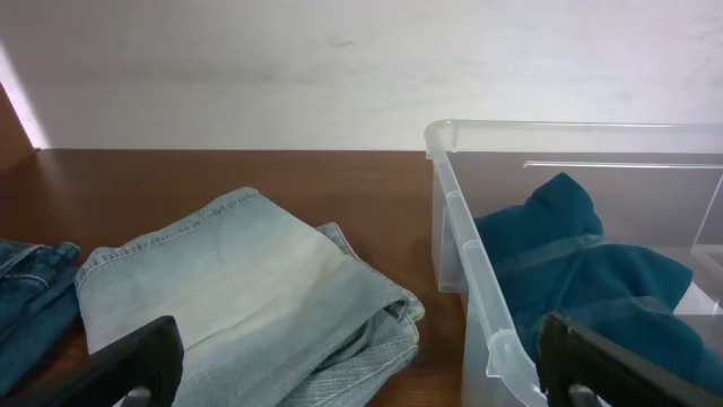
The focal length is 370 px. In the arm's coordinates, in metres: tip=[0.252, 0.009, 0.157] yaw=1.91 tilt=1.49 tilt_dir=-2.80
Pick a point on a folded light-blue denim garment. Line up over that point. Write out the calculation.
Folded light-blue denim garment: at (226, 282)
Spot straight below the gripper: below the image
Error right in the image ≈ -0.114 m
Error up in the image ≈ 0.166 m
Image right, in the arm's axes = (cos(yaw), sin(yaw)) = (cos(1.91), sin(1.91)) = (-0.333, 0.943)
Image up, in the arm's axes = (-sin(yaw), cos(yaw)) = (-0.943, -0.333)
Move = error right * image right + error up * image up = -0.114 * (-0.333, 0.943) + 0.166 * (-0.943, -0.333) = (-0.119, -0.163) m
Target = tip + move = (0.252, 0.009) + (-0.119, -0.163) = (0.133, -0.154) m
Length of the move = sqrt((-0.119)^2 + (-0.163)^2) = 0.202 m
Lined up before moving (within 0.02 m)? 0.202 >= 0.02, so no
